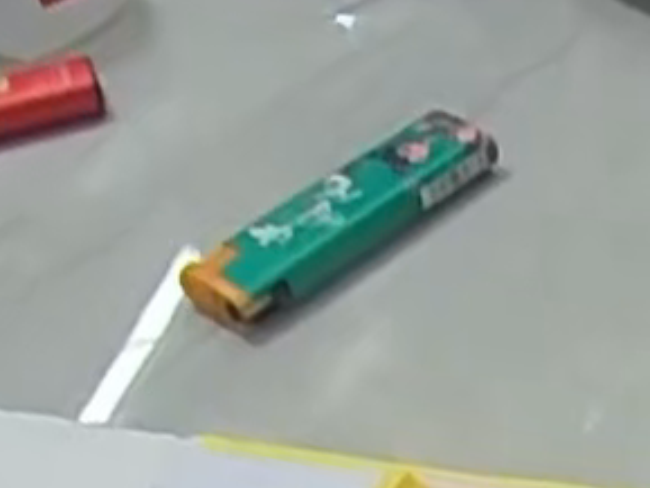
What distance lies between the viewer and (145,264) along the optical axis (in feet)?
1.287

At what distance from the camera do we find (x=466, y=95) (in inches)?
16.95

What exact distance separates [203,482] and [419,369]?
5.2 centimetres

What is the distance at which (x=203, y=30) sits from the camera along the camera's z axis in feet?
1.553

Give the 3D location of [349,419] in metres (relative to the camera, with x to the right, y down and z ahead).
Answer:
(0.005, 0.036, 0.334)

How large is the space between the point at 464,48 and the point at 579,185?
70 mm

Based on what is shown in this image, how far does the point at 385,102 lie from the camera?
432 millimetres

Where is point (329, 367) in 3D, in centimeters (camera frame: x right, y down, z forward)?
(0.1, 2.6, 34.8)

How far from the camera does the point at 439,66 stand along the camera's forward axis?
1.439ft

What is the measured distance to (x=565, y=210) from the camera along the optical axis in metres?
0.380

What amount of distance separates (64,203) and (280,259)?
2.73 inches

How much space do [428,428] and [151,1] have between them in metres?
0.206

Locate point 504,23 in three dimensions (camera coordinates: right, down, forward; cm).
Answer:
(5.0, -6.1, 45.3)

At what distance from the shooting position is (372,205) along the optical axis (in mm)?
375

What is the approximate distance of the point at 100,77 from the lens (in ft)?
1.502

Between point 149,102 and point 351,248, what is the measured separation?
0.098 meters

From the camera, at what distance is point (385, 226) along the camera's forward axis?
1.233 ft
